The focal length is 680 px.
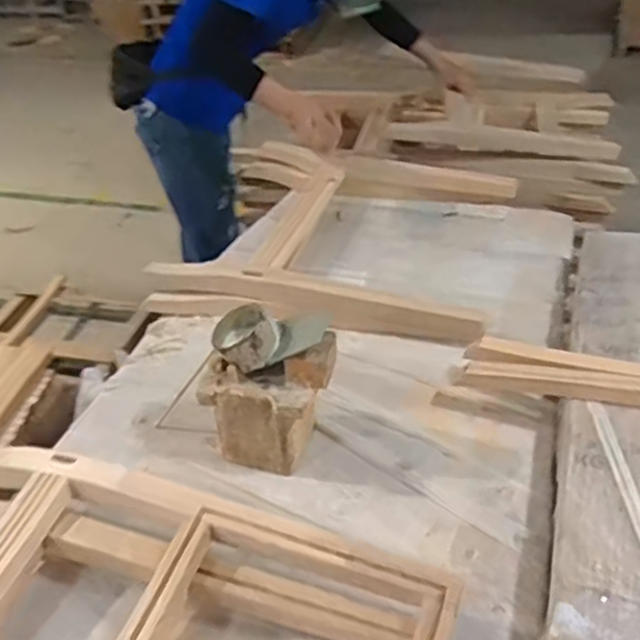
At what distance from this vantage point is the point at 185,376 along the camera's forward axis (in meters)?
1.097

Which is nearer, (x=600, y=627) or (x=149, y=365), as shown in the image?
(x=600, y=627)

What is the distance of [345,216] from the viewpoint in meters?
1.509

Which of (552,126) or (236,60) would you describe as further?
(552,126)

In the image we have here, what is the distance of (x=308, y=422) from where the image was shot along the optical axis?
101.2 cm

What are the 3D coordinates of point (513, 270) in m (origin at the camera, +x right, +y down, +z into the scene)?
(0.371, -0.095, 1.306)

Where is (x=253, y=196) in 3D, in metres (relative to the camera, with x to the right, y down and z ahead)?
(-0.203, -0.376, 2.066)

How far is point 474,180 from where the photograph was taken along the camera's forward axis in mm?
1470

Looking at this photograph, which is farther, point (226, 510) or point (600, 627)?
point (226, 510)

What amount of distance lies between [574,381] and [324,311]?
43.4cm

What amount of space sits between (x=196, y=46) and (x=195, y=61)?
30 millimetres

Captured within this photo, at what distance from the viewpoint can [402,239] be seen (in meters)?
1.408

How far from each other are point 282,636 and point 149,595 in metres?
0.154

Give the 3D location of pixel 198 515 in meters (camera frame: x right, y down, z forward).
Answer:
(-0.139, 0.223, 0.777)

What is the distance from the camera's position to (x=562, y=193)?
1795mm

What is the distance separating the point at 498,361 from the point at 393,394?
0.567 feet

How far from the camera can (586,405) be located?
2.930ft

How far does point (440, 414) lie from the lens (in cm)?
100.9

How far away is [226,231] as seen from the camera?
174.9 centimetres

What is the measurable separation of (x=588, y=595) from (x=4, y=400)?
57.94 inches

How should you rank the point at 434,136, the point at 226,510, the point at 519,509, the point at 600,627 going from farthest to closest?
1. the point at 434,136
2. the point at 519,509
3. the point at 226,510
4. the point at 600,627

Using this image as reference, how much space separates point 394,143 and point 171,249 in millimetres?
1277

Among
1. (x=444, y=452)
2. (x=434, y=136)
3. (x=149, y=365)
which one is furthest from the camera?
(x=434, y=136)
